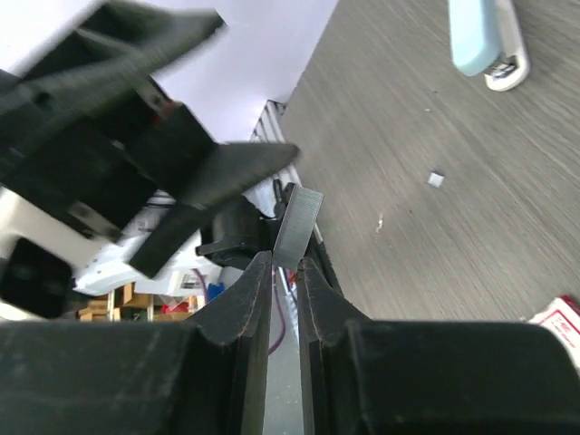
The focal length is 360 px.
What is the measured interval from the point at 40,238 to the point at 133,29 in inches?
4.77

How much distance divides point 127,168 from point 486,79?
28.7cm

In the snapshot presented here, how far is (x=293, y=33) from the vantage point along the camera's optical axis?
1.956 ft

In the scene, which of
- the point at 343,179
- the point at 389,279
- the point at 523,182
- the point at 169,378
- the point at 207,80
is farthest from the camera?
the point at 207,80

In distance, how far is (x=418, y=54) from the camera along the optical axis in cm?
36.2

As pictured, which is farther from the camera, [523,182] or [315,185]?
[315,185]

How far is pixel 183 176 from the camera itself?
0.231m

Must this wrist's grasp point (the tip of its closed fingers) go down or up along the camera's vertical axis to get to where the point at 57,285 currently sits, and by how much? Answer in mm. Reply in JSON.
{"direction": "down", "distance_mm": 20}

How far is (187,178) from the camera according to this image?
0.233 metres

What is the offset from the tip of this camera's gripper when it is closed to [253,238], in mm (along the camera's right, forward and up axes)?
(-44, 286, -9)

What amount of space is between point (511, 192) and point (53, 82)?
0.975ft

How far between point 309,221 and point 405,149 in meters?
0.256

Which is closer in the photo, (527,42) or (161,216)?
(161,216)

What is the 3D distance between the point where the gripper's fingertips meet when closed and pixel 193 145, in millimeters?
121

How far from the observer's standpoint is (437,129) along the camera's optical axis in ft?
1.095

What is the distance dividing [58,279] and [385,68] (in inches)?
14.79

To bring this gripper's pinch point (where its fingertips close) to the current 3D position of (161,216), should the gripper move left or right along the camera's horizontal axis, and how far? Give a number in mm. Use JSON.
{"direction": "left", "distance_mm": 81}

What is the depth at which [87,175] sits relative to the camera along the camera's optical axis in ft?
0.626

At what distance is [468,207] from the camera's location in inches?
11.75

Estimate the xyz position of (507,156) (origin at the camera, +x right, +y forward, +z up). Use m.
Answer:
(0.168, 0.273, 0.047)

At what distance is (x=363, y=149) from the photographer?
0.427 metres

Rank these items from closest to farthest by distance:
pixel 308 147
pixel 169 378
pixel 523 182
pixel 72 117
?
pixel 169 378 < pixel 72 117 < pixel 523 182 < pixel 308 147

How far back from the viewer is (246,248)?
1.436ft

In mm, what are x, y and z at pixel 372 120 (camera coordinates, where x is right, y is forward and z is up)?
(96, 416, 113)

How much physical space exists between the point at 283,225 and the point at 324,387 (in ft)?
0.320

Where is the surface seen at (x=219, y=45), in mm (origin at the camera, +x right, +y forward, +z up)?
(-119, 586, 285)
